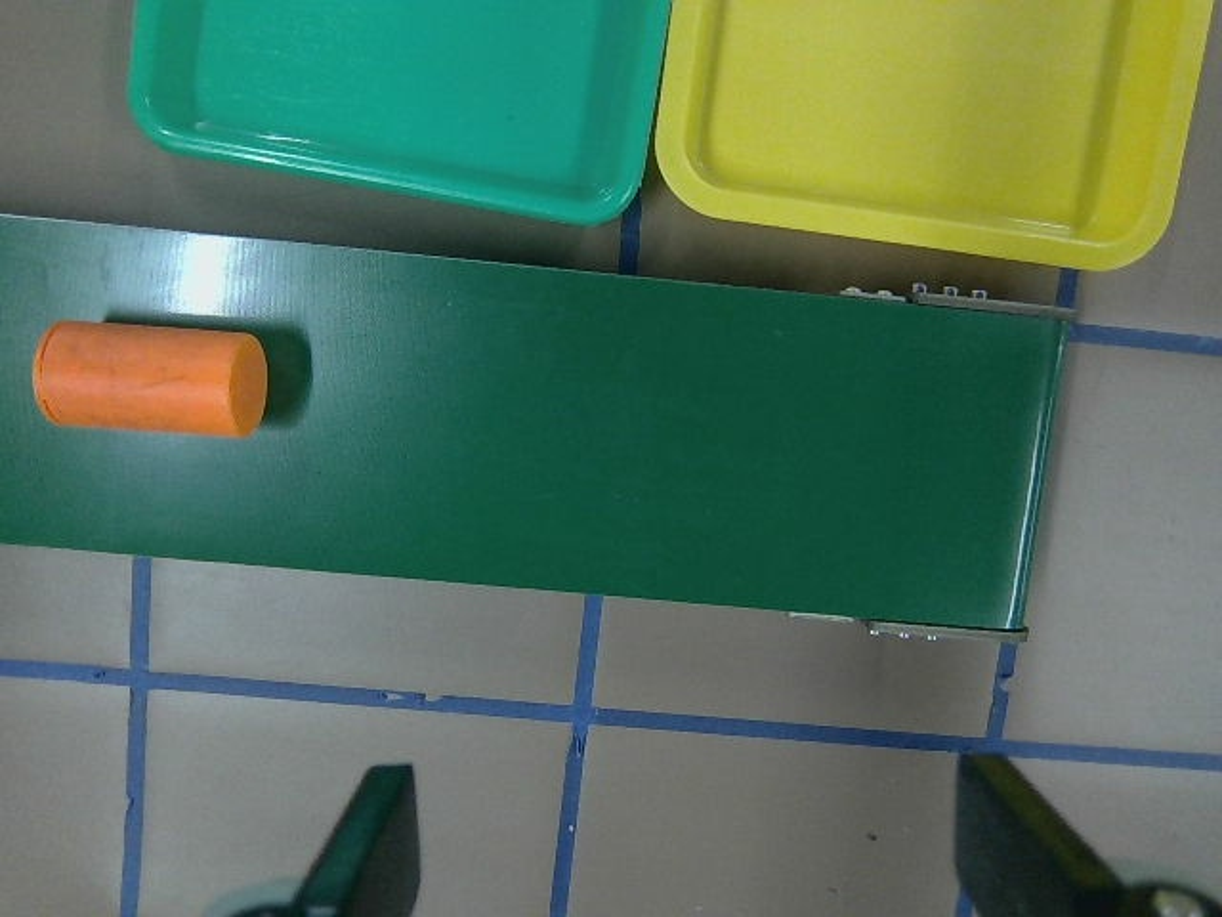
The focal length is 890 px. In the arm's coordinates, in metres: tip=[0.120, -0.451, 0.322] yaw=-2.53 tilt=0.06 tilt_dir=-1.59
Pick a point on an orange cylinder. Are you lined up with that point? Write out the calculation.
Orange cylinder: pixel (121, 377)
Spot straight below the gripper: (624, 545)
Error right in the image ~ -0.213 m
Error up in the image ~ 0.082 m
Image right, in the arm's axes = (cos(yaw), sin(yaw)) = (cos(-2.53), sin(-2.53)) = (-0.819, -0.574)
Image up, in the arm's axes = (-sin(yaw), cos(yaw)) = (0.574, -0.819)
Move = error right * image right + error up * image up = -0.213 * (-0.819, -0.574) + 0.082 * (0.574, -0.819) = (0.222, 0.055) m
Target = tip + move = (0.120, -0.451) + (0.222, 0.055) = (0.342, -0.396) m
Distance to move = sqrt(0.222**2 + 0.055**2) = 0.229 m
Lined up (within 0.02 m)? 0.229 >= 0.02, so no
